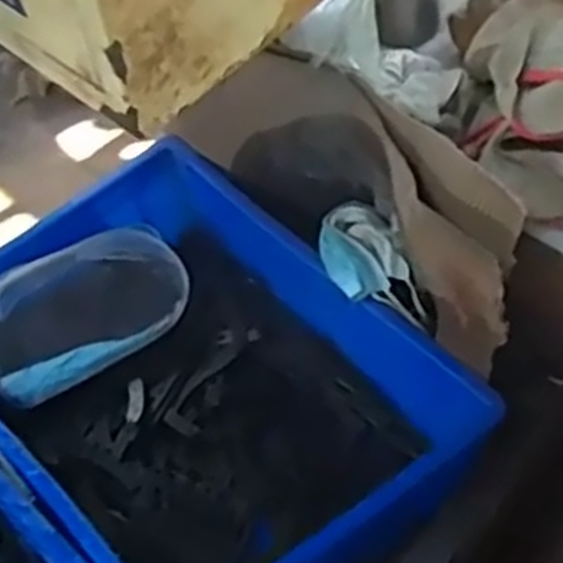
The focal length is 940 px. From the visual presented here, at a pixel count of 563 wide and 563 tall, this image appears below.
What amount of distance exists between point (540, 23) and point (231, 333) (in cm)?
39.8

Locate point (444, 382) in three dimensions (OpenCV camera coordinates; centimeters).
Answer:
(12.6, 7.7, 71.7)

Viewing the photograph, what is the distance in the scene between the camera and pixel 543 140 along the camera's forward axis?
602 mm

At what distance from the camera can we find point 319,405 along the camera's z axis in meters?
0.817

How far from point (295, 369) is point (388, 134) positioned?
29.7 centimetres

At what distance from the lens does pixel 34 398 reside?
2.708 feet

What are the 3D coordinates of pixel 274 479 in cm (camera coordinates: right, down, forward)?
(-0.5, 16.5, 78.6)

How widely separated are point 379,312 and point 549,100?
0.744 feet

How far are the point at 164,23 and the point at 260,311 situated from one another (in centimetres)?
42.5

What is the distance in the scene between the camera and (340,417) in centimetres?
80.8

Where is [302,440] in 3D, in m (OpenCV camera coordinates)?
(0.019, 0.136, 0.802)

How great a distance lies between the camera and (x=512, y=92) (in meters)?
0.608

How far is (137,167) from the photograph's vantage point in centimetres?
86.1

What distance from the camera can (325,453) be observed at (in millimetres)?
792

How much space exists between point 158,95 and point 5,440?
13.22 inches

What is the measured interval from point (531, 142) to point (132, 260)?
390 mm

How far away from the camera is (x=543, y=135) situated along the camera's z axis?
0.601 metres

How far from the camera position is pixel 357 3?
603 millimetres
